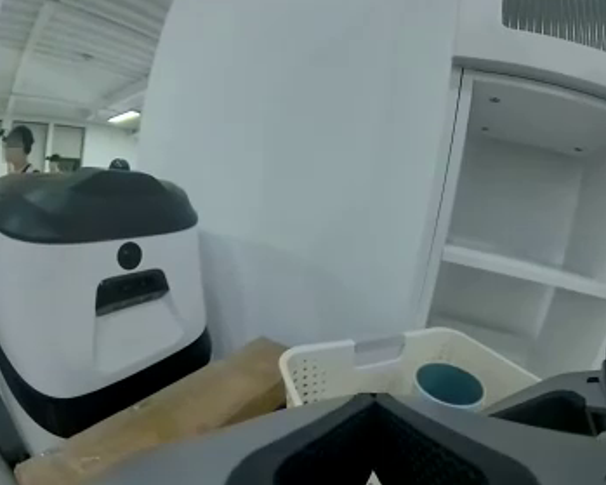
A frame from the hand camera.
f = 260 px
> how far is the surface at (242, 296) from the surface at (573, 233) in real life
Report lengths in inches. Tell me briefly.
Around 36.1 in.
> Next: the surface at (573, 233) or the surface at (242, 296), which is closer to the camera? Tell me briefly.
I'd say the surface at (573, 233).
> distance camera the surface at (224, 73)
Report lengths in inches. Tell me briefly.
Roughly 33.7 in from the viewpoint.
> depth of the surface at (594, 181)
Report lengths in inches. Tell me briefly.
Its depth is about 11.0 in.
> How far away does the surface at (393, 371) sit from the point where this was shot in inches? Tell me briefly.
11.6 in or so.
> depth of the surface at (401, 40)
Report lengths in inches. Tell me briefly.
Maybe 20.9 in.
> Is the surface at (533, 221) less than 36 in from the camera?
yes
